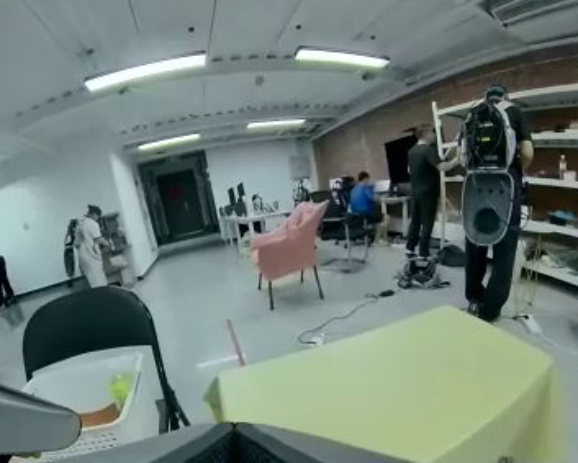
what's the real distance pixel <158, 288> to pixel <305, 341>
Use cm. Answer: 253.9cm
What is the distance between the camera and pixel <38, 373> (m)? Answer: 0.400m
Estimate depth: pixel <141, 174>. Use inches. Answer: 203.3in
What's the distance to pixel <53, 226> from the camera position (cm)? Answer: 318.0cm
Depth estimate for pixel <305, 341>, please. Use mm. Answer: 1544mm
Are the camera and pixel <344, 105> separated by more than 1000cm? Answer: nope
